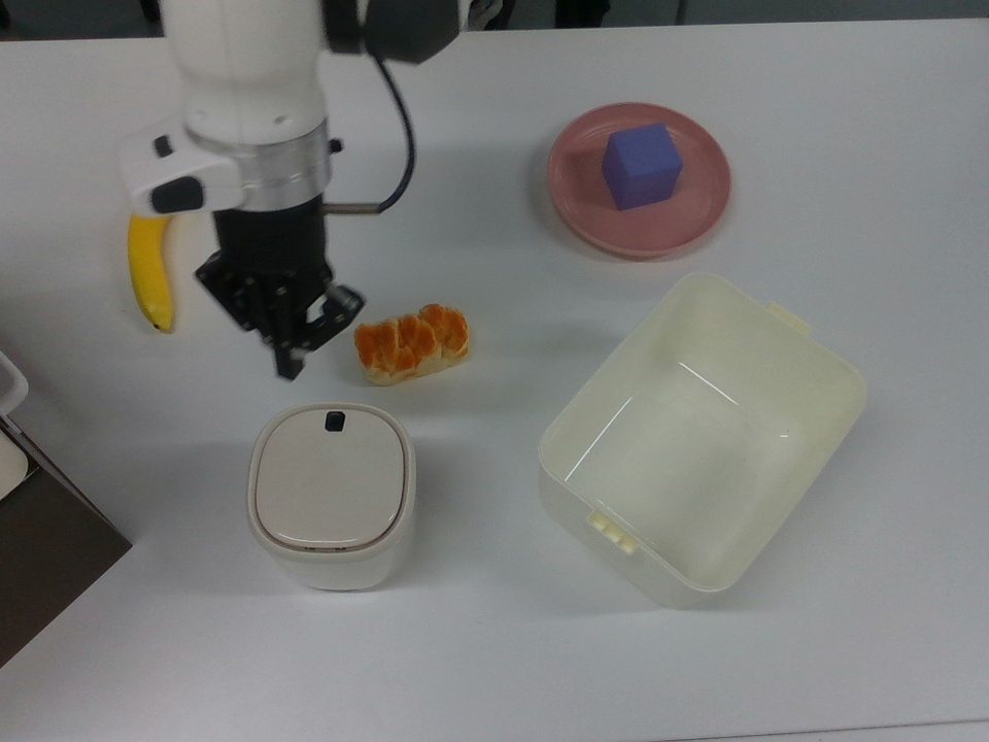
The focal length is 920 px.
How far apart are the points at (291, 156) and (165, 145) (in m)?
0.078
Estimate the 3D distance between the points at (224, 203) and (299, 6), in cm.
12.7
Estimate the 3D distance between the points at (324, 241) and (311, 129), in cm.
9.4
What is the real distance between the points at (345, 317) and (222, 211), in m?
0.111
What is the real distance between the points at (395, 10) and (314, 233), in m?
0.148
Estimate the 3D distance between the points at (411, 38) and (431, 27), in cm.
1.4
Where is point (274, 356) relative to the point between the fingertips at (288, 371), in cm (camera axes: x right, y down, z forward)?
-0.6, -1.2, -2.5
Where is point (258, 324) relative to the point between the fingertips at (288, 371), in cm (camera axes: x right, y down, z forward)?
-1.4, -3.5, -4.5
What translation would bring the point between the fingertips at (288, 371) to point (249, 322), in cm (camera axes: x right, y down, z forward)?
-2.1, -3.7, -4.1
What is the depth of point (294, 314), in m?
0.658
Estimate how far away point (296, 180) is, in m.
0.556
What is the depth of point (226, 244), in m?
0.597
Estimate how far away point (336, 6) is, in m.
0.554
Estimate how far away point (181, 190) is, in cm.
54.1
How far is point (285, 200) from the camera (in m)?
0.560
